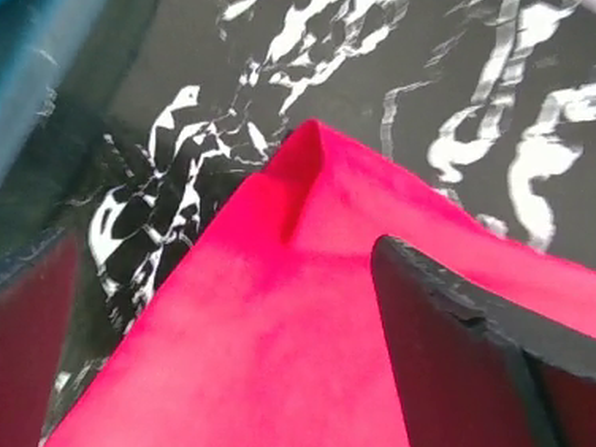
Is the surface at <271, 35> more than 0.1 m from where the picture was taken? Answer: Yes.
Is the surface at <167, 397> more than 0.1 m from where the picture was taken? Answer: Yes.
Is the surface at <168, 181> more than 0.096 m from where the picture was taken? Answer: Yes.
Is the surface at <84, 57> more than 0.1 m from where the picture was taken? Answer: Yes.
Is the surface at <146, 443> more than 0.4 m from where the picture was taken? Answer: No.
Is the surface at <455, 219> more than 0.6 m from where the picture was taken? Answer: No.
